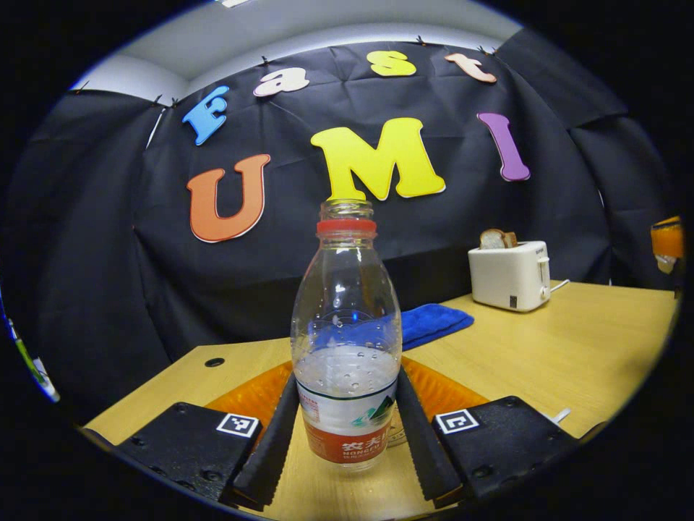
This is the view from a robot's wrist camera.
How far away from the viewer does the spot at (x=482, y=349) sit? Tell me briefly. Maybe 29.2 cm.
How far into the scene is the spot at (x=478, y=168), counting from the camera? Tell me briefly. Estimated at 53.4 cm.
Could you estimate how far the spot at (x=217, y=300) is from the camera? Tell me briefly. Somewhere near 56.0 cm.
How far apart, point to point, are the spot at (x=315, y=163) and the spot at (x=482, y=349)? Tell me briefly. Roughly 61.3 cm in a straight line.
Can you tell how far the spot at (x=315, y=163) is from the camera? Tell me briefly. About 56.5 cm.
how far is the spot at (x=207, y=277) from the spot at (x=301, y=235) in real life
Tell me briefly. The distance is about 30.0 cm.
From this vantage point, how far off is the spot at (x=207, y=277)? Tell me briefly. Somewhere near 55.1 cm.
